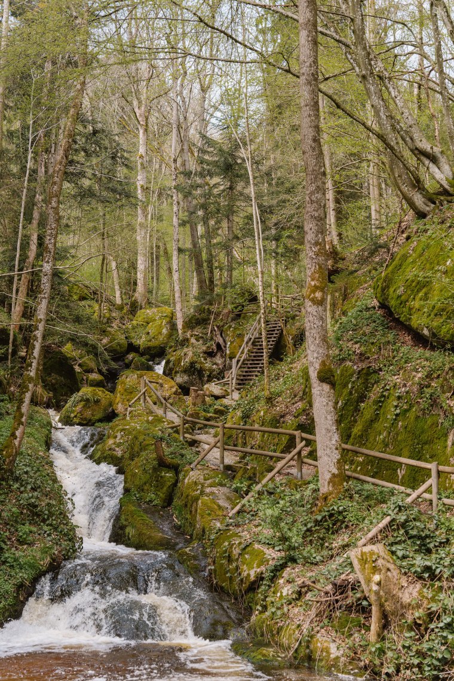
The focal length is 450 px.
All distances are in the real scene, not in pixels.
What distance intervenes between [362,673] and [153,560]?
4.28 meters

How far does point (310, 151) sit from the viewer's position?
6820 mm

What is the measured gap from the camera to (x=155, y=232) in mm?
30172

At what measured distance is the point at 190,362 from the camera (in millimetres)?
19953

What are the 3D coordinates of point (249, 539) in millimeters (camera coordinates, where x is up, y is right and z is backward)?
(-3022, 340, -6879)

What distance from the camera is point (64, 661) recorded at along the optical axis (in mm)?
5273

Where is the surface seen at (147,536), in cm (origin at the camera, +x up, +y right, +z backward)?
(-376, -152, -869)

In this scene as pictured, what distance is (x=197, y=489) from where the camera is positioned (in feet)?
30.6

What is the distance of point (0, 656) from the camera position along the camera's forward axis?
5379 mm

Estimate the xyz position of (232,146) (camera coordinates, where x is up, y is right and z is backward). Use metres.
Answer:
(8.68, 0.25, -20.23)

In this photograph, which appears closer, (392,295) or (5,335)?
(392,295)

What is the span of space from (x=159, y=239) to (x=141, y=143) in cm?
799

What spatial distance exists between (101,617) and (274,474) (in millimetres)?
3490

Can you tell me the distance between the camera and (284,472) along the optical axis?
9562 mm

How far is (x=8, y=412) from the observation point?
12172mm

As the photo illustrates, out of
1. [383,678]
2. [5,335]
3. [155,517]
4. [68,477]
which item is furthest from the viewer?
[5,335]

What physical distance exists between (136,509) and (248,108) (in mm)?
11638

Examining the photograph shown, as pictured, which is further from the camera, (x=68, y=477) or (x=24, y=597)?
(x=68, y=477)

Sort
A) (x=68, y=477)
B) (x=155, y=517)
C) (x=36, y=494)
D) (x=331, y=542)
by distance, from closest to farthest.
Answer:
1. (x=331, y=542)
2. (x=36, y=494)
3. (x=155, y=517)
4. (x=68, y=477)

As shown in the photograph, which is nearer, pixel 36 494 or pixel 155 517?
pixel 36 494

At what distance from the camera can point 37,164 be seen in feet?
52.8

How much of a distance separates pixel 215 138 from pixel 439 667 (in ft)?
93.4

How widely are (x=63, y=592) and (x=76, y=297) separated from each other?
1788 cm
